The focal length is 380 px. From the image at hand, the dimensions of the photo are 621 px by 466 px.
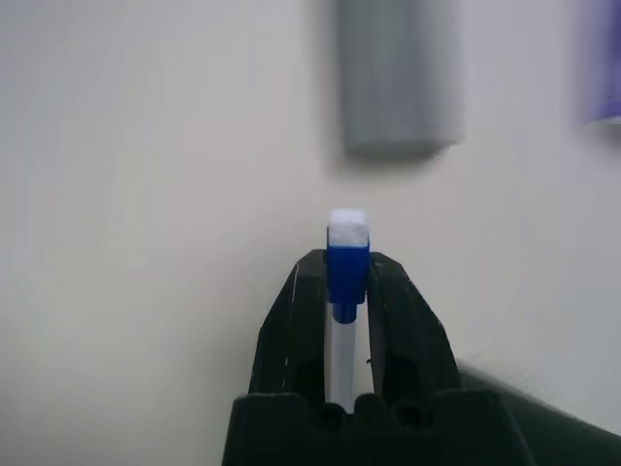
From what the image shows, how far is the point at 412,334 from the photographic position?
86 millimetres

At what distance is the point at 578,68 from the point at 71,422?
0.34 metres

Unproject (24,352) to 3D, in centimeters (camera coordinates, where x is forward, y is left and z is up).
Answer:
(16.0, 11.9, -5.1)

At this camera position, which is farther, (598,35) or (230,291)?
(598,35)

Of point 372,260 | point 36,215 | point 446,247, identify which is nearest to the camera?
point 372,260

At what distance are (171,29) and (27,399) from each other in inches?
6.84

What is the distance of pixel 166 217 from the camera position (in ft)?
0.57

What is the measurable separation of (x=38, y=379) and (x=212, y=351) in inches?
2.87

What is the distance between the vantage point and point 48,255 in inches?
6.37

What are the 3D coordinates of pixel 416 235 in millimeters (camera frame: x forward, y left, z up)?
(206, -60, -1)

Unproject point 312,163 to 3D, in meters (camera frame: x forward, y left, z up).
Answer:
(0.191, -0.004, 0.035)

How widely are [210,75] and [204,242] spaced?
3.07 inches

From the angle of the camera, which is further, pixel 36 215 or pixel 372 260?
pixel 36 215

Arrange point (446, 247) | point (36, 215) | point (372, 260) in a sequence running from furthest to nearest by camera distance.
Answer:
point (446, 247)
point (36, 215)
point (372, 260)

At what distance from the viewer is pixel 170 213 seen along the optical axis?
174 millimetres

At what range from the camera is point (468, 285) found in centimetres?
21.5

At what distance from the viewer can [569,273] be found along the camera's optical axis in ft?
0.77

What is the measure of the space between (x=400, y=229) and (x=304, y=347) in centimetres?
13.5

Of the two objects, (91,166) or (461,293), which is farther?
(461,293)

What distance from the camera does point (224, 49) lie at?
0.18 meters

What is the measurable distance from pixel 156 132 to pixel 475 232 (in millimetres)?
176

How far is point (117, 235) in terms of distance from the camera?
0.553ft

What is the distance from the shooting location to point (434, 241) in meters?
0.21
